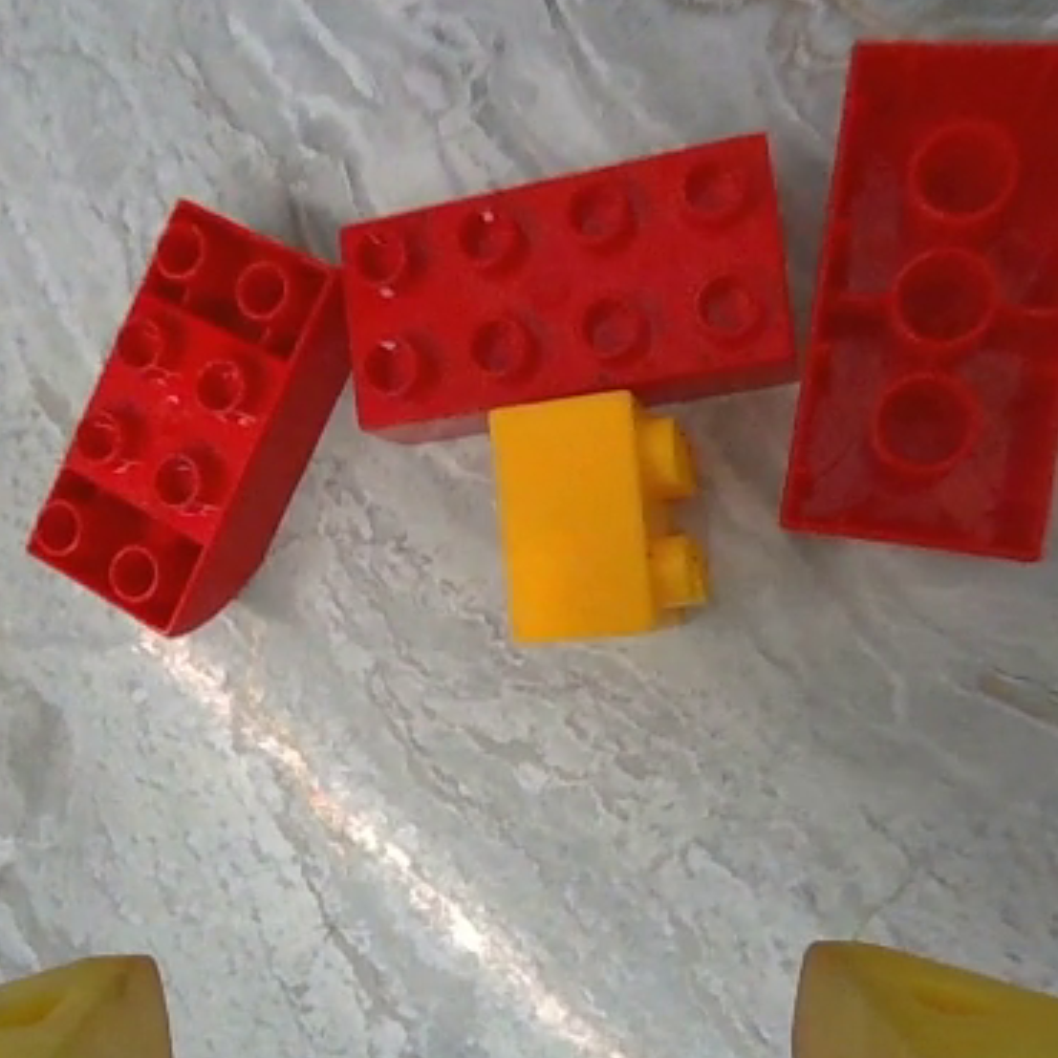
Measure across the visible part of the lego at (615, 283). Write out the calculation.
True size ~ 6.3 cm
Edges: (348, 326), (784, 257)
Size in pixels = sqrt((784 - 348)**2 + (326 - 257)**2) = 441 px
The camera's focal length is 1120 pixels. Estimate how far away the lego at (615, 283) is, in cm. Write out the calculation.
Depth = focal length * true size / size in pixels = 1120 * 6.3 / 441 = 16.0 cm
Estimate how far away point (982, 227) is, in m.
0.14
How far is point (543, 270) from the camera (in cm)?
15.9
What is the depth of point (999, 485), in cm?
14.1
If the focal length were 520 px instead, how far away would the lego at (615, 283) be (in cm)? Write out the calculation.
Depth = focal length * true size / size in pixels = 520 * 6.3 / 441 = 7.4 cm
